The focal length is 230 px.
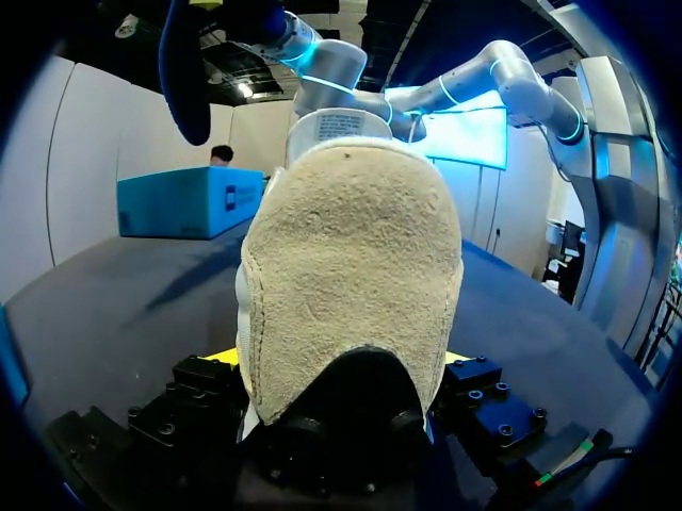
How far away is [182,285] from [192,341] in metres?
0.104

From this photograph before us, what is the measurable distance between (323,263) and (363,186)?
2.6 centimetres

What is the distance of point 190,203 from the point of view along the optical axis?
1.161 feet

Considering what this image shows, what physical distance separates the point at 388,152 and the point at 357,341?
5.9 centimetres

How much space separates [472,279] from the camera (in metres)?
0.308

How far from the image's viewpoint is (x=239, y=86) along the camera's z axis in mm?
3703

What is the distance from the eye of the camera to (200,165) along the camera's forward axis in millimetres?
2069

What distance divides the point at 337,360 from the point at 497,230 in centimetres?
245.9

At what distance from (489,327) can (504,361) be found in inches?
2.14

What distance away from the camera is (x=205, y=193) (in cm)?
35.0

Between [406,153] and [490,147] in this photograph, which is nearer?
[406,153]

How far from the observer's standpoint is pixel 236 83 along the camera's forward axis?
11.907 feet

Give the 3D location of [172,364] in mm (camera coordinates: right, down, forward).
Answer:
(-112, 70, 109)

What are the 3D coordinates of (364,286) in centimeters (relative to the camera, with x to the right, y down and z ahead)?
(0.8, 0.8, 6.6)

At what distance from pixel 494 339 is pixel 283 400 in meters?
0.196

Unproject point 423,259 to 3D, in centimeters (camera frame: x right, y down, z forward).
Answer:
(2.7, -0.1, 6.7)

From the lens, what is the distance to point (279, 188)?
6.7cm

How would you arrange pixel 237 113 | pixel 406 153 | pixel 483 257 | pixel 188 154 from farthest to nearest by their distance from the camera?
pixel 237 113 → pixel 188 154 → pixel 483 257 → pixel 406 153

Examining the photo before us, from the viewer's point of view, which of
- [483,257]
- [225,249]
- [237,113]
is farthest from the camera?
[237,113]

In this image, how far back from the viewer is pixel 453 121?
130.8 centimetres

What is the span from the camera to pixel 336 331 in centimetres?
6.5

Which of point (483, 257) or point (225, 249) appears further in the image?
point (483, 257)

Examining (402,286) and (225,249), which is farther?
(225,249)
